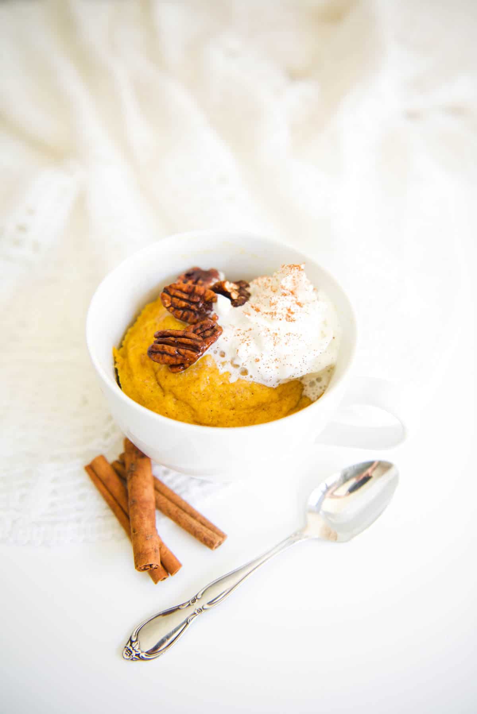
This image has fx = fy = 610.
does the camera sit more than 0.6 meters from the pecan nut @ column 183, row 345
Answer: No
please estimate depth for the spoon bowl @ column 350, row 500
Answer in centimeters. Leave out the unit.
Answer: 26.4
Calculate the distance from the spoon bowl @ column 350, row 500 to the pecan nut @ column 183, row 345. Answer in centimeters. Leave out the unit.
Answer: 9.9
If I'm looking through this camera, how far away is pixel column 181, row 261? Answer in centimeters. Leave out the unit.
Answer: 29.3
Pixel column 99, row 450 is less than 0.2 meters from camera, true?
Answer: No
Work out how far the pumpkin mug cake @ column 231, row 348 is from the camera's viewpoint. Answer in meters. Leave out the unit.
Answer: 0.253
